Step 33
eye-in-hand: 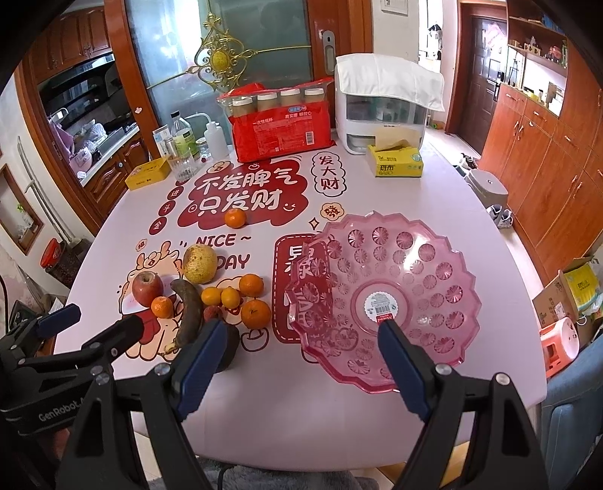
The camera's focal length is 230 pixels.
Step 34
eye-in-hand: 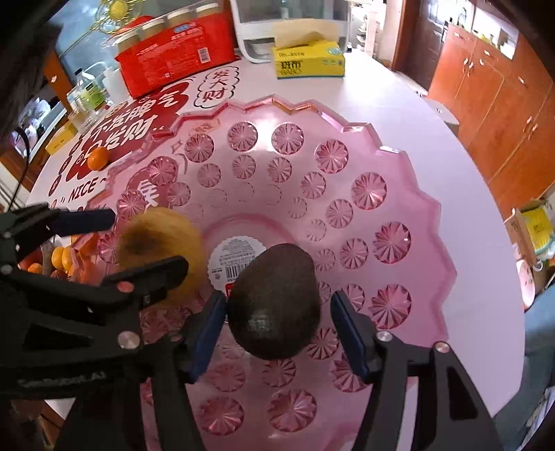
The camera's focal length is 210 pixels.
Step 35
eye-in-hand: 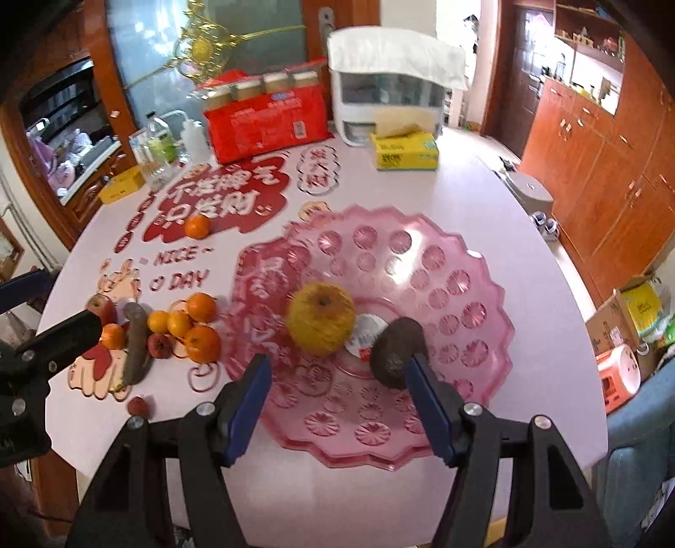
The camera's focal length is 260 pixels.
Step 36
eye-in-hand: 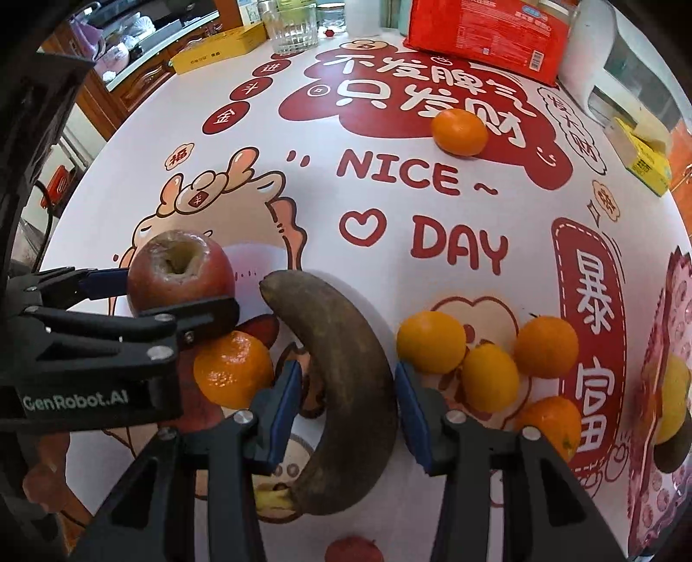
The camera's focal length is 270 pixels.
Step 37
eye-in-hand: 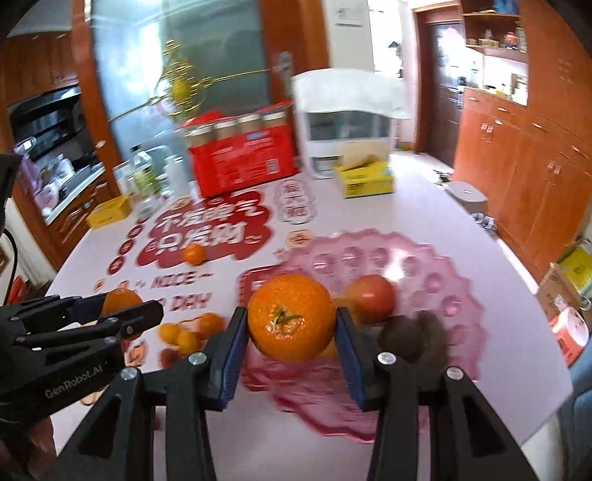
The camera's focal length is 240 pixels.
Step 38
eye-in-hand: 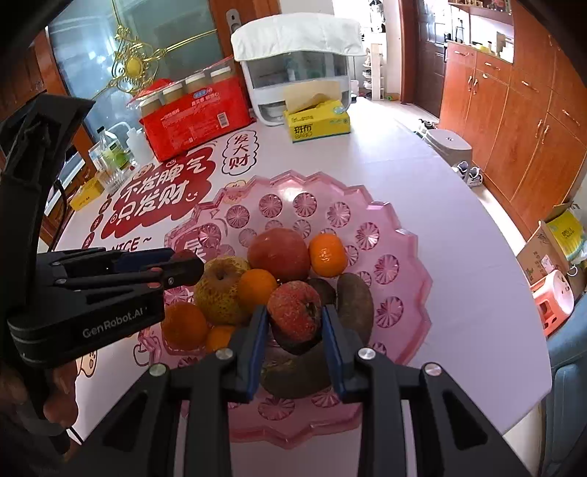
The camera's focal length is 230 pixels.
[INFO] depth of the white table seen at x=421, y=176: 33cm
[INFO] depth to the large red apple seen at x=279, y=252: 21cm
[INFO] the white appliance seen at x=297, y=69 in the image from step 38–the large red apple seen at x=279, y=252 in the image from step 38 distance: 47cm
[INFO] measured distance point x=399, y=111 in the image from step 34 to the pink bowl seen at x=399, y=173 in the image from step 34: 24cm
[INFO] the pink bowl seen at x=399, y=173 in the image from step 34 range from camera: 13cm
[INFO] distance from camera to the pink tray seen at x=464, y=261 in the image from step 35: 26cm
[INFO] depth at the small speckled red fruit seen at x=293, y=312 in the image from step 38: 11cm
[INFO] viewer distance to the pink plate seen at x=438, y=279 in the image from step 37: 28cm
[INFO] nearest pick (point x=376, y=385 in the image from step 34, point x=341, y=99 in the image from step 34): Point x=376, y=385 in the image from step 34
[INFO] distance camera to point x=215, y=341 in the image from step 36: 12cm
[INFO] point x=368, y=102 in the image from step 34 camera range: 27cm
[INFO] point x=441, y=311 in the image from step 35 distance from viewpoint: 27cm
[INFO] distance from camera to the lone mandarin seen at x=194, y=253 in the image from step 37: 41cm
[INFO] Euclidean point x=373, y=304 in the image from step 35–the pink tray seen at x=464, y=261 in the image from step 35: 12cm
